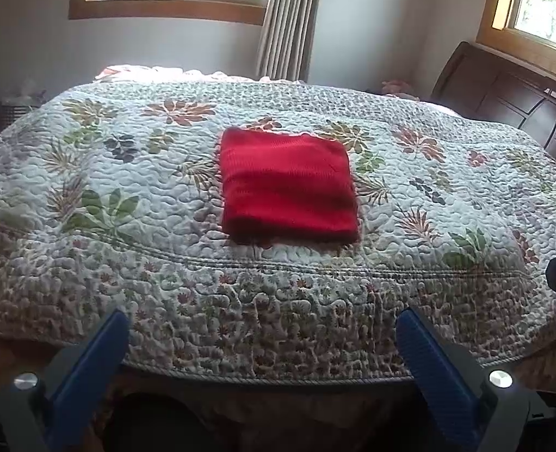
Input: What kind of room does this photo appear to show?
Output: It appears to be a bedroom.
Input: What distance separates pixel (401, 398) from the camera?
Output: 49.1 cm
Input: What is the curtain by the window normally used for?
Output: Blocking light and giving privacy
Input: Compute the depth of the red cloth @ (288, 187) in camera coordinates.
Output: 51.8 cm
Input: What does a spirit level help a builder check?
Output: It helps check whether a surface is perfectly horizontal or vertical.
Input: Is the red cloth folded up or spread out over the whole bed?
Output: The red cloth is folded up.
